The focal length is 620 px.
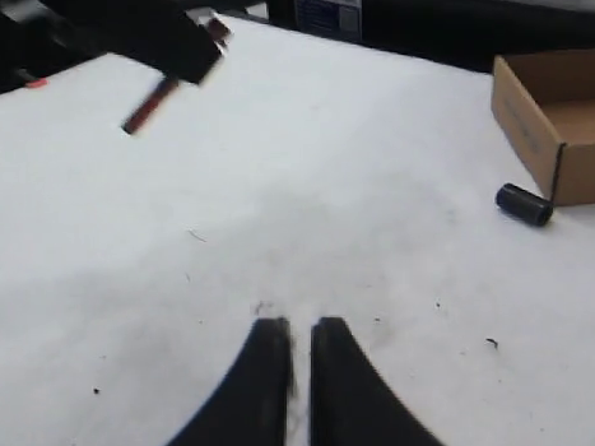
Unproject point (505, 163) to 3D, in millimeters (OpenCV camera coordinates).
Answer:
(159, -45, 476)

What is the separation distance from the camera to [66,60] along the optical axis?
2.905 feet

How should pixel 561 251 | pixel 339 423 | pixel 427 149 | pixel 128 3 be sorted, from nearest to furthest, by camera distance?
pixel 339 423, pixel 128 3, pixel 561 251, pixel 427 149

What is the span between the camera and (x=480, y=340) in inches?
13.39

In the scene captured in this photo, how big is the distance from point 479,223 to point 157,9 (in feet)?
0.85

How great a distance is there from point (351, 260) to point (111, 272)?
16.0 centimetres

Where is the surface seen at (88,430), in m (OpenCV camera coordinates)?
(-0.105, 0.104, 0.320)

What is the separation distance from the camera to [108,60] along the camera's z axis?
74.4cm

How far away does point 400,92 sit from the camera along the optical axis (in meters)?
0.59

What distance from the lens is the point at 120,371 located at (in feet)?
1.14

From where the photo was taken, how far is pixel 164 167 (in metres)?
0.52

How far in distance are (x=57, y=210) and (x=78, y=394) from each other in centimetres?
19.1

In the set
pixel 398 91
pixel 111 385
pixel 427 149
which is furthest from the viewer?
pixel 398 91

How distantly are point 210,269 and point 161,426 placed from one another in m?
0.12

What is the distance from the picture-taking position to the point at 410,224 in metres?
0.43

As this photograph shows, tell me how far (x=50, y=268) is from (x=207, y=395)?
16.8 centimetres

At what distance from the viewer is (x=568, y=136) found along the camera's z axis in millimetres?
489

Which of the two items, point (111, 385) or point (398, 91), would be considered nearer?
point (111, 385)

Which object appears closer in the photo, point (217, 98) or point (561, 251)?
point (561, 251)

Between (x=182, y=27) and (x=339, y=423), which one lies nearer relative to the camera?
(x=339, y=423)

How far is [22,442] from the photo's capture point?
0.32 m

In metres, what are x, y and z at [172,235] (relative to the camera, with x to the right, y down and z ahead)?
(-0.089, 0.009, 0.445)

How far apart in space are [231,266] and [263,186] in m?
0.10
